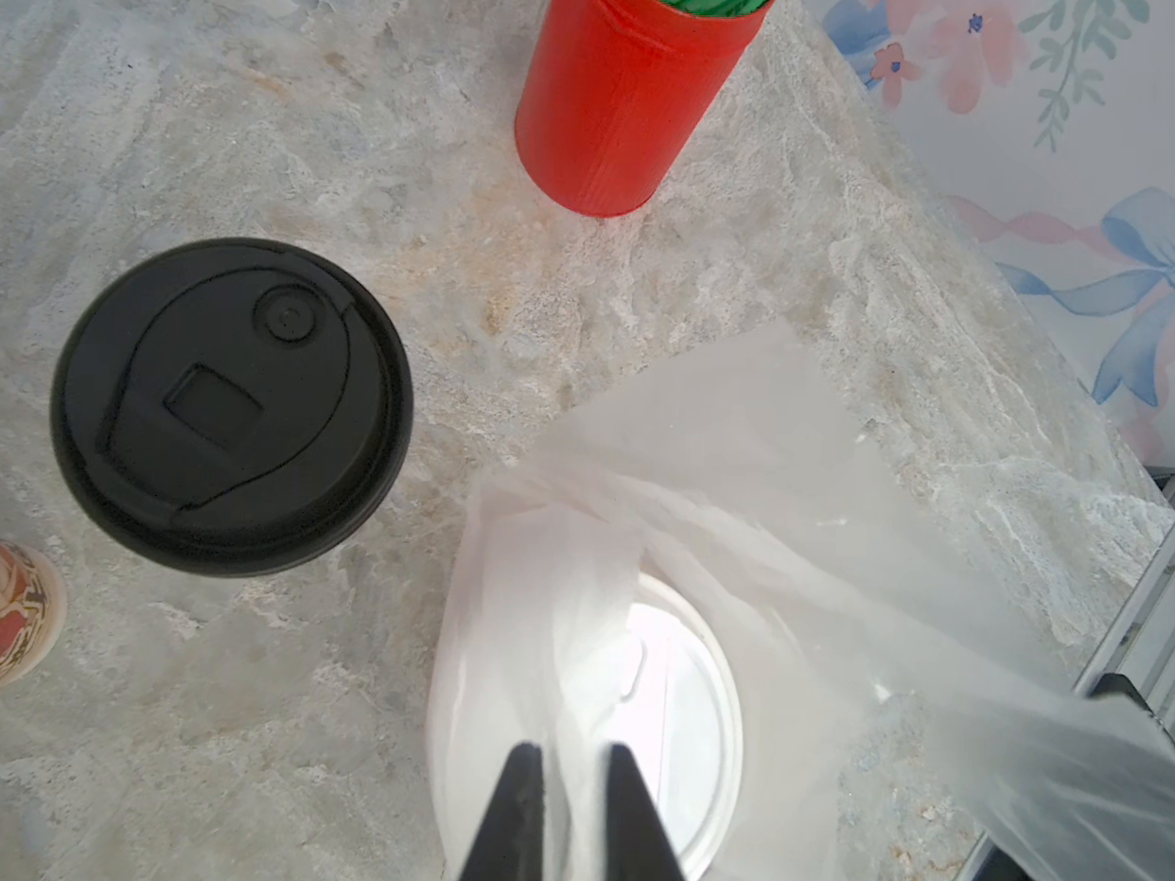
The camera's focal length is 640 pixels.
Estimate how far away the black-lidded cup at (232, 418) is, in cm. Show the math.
Physical size ≈ 8.4 cm
Edge pixels: (232, 239), (232, 575)
Size in pixels = 575 − 239 = 336 px
Distance = focal length × physical size / size in pixels = 640 × 8.4 / 336 = 16.0 cm
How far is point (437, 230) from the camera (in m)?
0.382
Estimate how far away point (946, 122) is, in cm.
54.8
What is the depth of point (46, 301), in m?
0.316
